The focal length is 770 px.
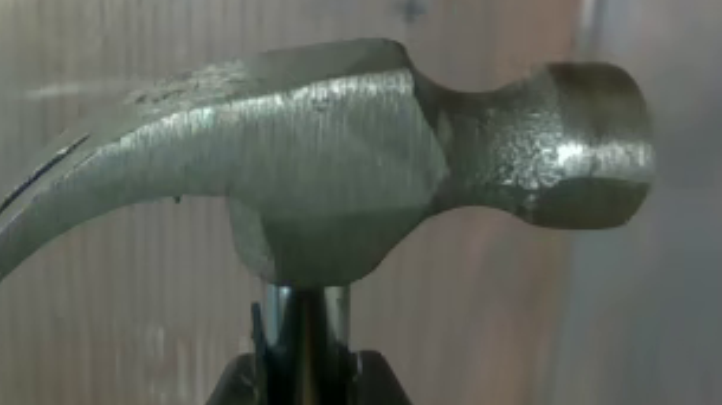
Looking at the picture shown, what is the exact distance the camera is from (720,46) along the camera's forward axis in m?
0.150

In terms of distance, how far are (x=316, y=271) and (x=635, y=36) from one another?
4.06 inches

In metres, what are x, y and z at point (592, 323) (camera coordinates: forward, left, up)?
(0.174, -0.050, -0.026)

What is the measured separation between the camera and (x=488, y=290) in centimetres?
17.4

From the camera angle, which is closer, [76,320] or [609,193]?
[609,193]

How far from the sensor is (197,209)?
176 mm

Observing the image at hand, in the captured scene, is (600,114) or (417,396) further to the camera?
(417,396)

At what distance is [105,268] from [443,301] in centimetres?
8.1

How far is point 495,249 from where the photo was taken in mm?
171

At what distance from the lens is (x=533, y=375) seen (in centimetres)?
18.1

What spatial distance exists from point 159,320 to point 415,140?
136 mm

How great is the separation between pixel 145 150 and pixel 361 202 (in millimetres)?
20

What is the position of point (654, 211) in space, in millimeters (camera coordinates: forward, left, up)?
(163, -60, -2)

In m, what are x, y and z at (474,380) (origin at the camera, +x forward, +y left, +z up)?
(0.183, -0.025, -0.040)

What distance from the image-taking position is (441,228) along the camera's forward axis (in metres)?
0.170

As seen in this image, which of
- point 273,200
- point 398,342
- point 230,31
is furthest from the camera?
point 398,342

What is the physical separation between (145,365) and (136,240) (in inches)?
1.35

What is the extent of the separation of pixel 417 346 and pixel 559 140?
11.7cm

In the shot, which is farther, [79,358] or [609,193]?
[79,358]

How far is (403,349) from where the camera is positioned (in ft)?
0.598

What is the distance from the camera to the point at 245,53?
16.1 centimetres

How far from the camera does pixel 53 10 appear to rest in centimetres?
16.2

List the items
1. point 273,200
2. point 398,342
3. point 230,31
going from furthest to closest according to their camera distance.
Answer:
point 398,342, point 230,31, point 273,200
